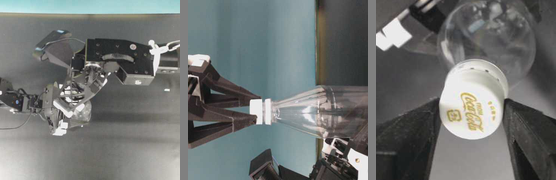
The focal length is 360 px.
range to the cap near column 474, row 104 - 15.7 cm
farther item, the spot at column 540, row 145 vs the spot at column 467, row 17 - the spot at column 467, row 17
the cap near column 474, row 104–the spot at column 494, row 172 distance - 28.3 cm
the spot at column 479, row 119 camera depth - 16.0 cm
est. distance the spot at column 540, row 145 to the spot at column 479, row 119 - 6.4 cm
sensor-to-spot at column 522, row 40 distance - 21.6 cm
